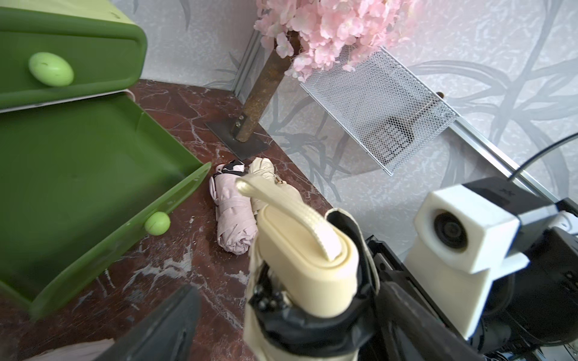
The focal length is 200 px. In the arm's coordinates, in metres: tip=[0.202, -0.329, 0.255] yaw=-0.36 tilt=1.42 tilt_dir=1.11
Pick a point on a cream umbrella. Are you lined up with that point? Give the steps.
Cream umbrella: at (304, 250)
Spot straight below the gripper: (288, 293)
Offset right in the picture ≈ -0.011 m (measured parallel to the ground, though from here the point appears right of the landing spot)
Offset up in the picture ≈ 0.000 m
Picture right, in the arm's axes = (cos(yaw), sin(yaw)) = (cos(-0.36), sin(-0.36)) = (0.936, -0.352)
Picture up, in the arm's axes = (-sin(yaw), cos(yaw)) = (0.352, 0.936)
Move = offset right × picture right + offset up × picture up = -0.011 × (0.936, -0.352) + 0.000 × (0.352, 0.936) = (-0.010, 0.004) m
New position = tip + move = (0.202, -0.329) + (-0.010, 0.004) = (0.192, -0.325) m
Distance to move = √((-0.010)² + 0.004²) = 0.011 m
Lined up (within 0.02 m)? 0.011 < 0.02, so yes
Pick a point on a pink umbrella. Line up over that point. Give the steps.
Pink umbrella: at (233, 216)
Spot straight below the gripper: (288, 293)
Offset right in the picture ≈ 0.008 m (measured parallel to the ground, though from here the point appears left of the landing spot)
Offset up in the picture ≈ 0.198 m
Picture right, in the arm's axes = (cos(yaw), sin(yaw)) = (cos(-0.36), sin(-0.36)) = (0.936, -0.352)
Picture up, in the arm's axes = (-sin(yaw), cos(yaw)) = (0.352, 0.936)
Move = offset right × picture right + offset up × picture up = 0.008 × (0.936, -0.352) + 0.198 × (0.352, 0.936) = (0.077, 0.183) m
New position = tip + move = (0.202, -0.329) + (0.077, 0.183) = (0.279, -0.146) m
Distance to move = √(0.077² + 0.183²) = 0.199 m
Already lined up (within 0.02 m)? 0.199 ≥ 0.02, so no
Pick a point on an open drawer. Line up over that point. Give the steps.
Open drawer: at (78, 175)
Spot straight below the gripper: (288, 293)
Offset right in the picture ≈ -0.183 m
Offset up in the picture ≈ 0.144 m
Picture right, in the arm's axes = (cos(yaw), sin(yaw)) = (cos(-0.36), sin(-0.36)) = (0.936, -0.352)
Picture up, in the arm's axes = (-sin(yaw), cos(yaw)) = (0.352, 0.936)
Move = offset right × picture right + offset up × picture up = -0.183 × (0.936, -0.352) + 0.144 × (0.352, 0.936) = (-0.121, 0.199) m
New position = tip + move = (0.202, -0.329) + (-0.121, 0.199) = (0.081, -0.130) m
Distance to move = √((-0.121)² + 0.199²) = 0.233 m
Already lined up (within 0.02 m)? 0.233 ≥ 0.02, so no
